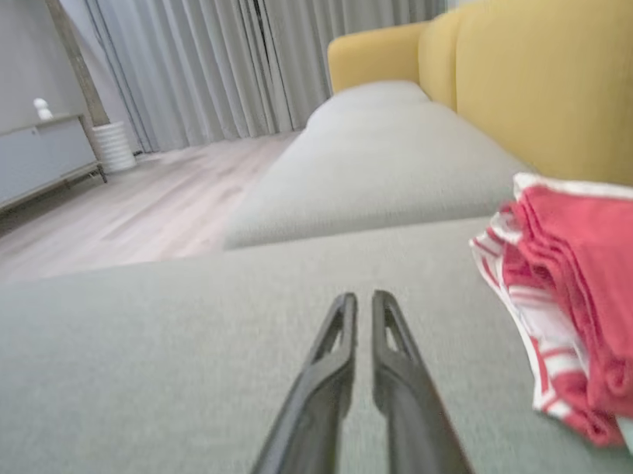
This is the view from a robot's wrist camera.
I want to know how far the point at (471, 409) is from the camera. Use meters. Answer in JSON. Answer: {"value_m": 0.184}
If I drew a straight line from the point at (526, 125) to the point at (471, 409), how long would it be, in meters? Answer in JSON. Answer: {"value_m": 0.687}
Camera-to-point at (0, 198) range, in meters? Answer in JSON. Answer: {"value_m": 2.181}
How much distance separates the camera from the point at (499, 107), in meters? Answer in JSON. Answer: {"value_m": 0.900}
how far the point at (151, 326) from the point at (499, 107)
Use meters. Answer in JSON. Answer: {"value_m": 0.900}
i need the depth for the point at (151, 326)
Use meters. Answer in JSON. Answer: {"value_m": 0.318}
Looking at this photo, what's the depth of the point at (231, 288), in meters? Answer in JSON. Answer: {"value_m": 0.350}
